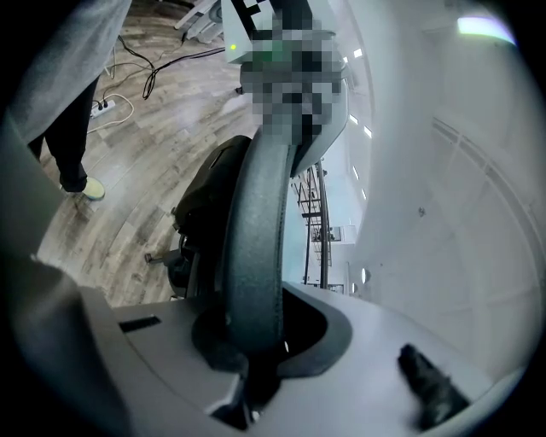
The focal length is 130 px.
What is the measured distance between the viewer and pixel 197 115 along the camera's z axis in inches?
41.13

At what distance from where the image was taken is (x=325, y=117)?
9.6 cm

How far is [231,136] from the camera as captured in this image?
5.157 feet

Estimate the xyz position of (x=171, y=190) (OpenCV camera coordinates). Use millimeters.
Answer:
(-856, -230, 860)

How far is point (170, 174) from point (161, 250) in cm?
60.7

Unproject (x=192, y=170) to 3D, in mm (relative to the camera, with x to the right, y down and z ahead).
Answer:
(-796, -461, 1047)

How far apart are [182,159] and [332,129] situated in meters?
1.312

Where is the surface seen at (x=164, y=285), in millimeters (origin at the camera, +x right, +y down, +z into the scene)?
(-844, 499, 719)

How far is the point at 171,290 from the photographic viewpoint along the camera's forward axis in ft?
2.515

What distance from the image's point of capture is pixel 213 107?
4.071ft

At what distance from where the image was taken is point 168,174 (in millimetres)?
834

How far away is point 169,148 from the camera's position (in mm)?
820

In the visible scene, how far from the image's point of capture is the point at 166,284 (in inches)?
29.09

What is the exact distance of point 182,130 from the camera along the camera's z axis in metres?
0.908

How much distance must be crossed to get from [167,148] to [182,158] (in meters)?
0.155
